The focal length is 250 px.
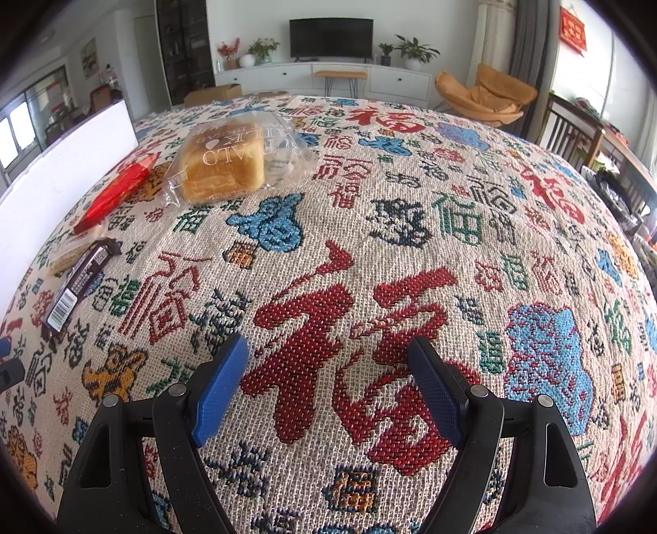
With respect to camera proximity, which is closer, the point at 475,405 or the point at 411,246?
the point at 475,405

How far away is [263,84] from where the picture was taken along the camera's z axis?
214.7 cm

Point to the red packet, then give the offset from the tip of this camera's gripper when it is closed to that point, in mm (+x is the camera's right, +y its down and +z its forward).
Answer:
[113, 195], offset (-223, -117, 58)

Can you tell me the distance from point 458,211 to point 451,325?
102 mm

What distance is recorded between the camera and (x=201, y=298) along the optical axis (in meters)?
0.137

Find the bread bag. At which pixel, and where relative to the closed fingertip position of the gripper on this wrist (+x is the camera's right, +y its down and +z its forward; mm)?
(224, 158), offset (-75, -120, 34)

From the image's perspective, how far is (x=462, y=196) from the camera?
20.5 centimetres

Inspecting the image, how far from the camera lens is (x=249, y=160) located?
0.170 meters

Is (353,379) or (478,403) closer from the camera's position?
(478,403)

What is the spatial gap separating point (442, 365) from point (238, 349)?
0.276ft

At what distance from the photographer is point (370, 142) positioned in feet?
0.877

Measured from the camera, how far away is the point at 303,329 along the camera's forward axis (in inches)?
5.01

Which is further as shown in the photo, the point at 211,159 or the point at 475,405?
the point at 211,159

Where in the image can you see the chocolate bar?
[76,286]

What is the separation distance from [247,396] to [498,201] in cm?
26.5

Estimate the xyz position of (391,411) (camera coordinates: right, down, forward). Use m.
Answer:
(0.030, 0.063, 0.100)

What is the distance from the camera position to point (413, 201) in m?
0.184

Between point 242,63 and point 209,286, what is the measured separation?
124.04 inches

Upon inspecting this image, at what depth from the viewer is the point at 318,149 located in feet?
0.821

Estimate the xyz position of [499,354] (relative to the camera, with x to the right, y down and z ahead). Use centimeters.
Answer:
(9.9, 4.6, 11.3)
